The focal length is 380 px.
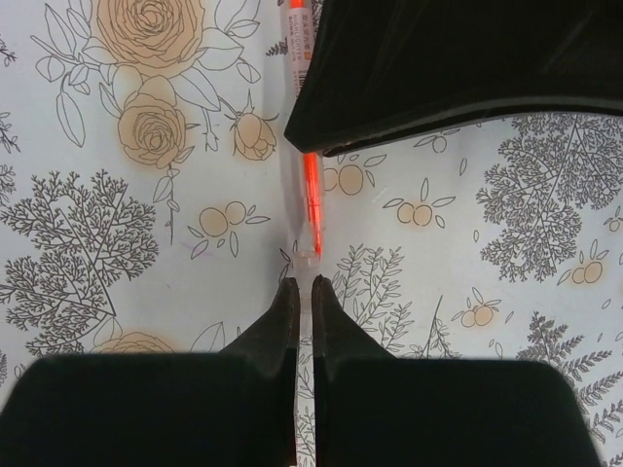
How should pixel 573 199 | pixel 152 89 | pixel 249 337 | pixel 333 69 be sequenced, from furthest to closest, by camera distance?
pixel 573 199, pixel 152 89, pixel 333 69, pixel 249 337

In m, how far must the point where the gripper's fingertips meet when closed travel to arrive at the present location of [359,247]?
0.035

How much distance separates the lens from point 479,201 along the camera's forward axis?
0.174m

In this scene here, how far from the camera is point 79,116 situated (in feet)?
0.480

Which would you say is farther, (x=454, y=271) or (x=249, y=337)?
(x=454, y=271)

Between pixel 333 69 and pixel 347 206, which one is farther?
pixel 347 206

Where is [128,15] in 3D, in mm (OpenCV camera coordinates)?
(-69, -83, 141)

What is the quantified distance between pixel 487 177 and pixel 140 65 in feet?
0.499

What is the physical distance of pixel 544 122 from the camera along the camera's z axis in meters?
0.169

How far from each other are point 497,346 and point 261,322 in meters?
0.146

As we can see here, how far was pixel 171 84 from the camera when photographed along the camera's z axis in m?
0.148

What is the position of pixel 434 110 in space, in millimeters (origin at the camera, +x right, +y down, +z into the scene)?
(32, -33, 100)

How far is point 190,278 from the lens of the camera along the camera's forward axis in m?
0.165

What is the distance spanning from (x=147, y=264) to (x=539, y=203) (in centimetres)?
17.9

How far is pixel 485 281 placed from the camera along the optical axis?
0.183m

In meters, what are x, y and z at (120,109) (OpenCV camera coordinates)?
(-0.075, -0.050, 0.148)

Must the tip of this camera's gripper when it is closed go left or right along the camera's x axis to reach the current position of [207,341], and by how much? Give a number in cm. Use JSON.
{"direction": "left", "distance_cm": 4.6}

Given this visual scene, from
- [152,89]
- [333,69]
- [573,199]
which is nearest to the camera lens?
[333,69]

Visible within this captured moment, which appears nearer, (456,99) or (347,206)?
(456,99)

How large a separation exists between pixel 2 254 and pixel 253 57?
0.129 m

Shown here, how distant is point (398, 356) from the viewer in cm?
18.6

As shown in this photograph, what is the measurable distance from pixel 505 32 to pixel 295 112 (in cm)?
7.0

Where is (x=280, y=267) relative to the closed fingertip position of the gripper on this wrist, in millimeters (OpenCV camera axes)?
(-12, -6, 20)

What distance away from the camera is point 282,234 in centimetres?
16.6

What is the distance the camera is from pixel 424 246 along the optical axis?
17.5 cm

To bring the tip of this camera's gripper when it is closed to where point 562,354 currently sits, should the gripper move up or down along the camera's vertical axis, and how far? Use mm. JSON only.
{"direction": "down", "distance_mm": 42}

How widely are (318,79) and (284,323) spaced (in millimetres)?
79
